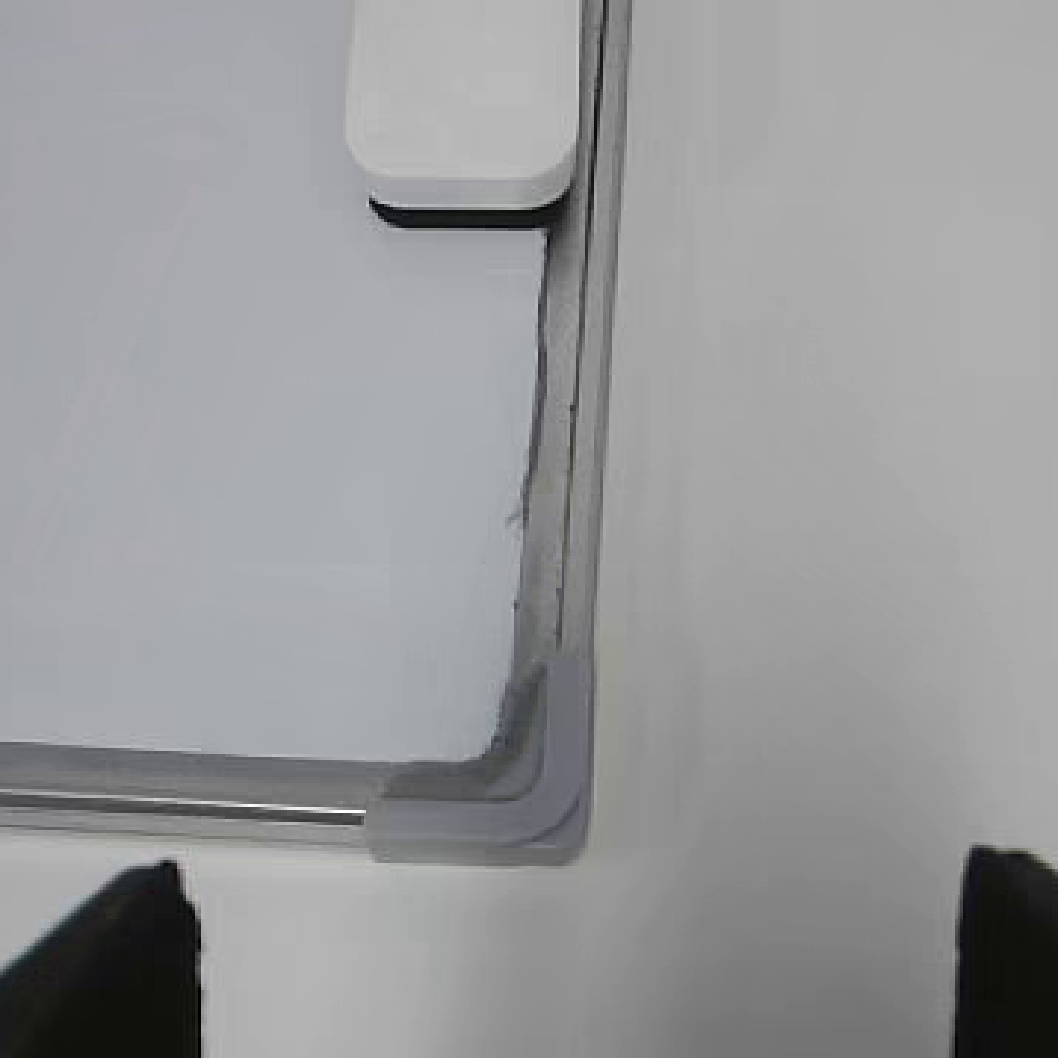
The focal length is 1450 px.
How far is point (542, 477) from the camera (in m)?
0.349
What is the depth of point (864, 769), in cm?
32.8
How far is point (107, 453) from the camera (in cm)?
36.1
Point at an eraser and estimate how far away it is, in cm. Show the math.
Position in the image: (471, 101)
Opposite edges: (344, 107), (577, 107)
Apparent size = 577 - 344 = 233 px
Physical size ≈ 6.1 cm
Distance from the camera = focal length · physical size / apparent size = 1450 · 6.1 / 233 = 38.0 cm
